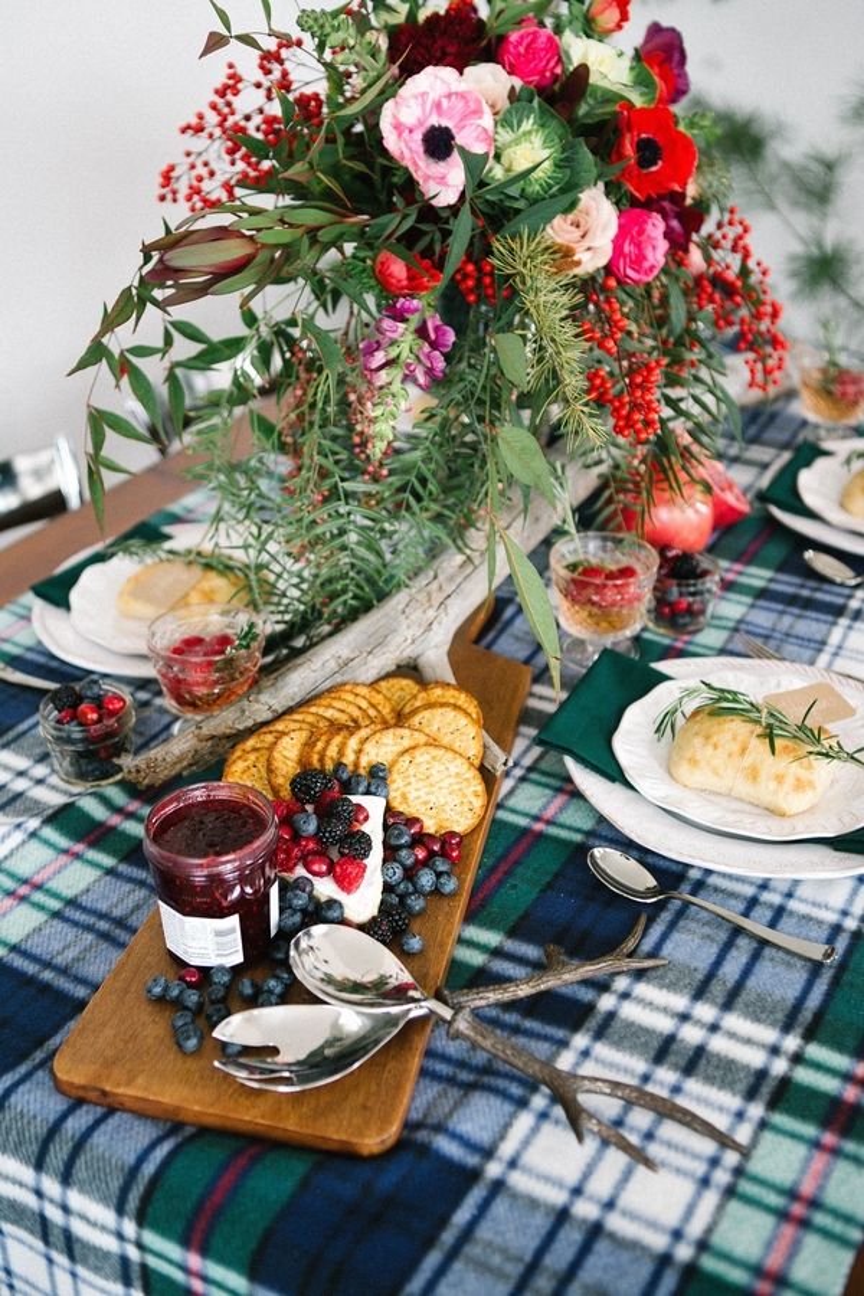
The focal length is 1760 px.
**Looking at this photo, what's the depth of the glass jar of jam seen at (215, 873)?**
It's 98.3cm away.

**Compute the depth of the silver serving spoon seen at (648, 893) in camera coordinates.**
109.1cm.

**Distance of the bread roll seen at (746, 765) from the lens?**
Maybe 112.8cm.

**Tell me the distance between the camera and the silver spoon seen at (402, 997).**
The depth is 98.6cm.

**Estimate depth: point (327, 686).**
I'd say 124.8cm.

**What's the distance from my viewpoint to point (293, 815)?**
Close to 106.9cm.

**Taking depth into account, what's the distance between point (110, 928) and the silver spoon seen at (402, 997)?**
Around 21.5cm, point to point.

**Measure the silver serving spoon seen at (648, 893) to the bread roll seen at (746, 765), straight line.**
Roughly 10.9cm.

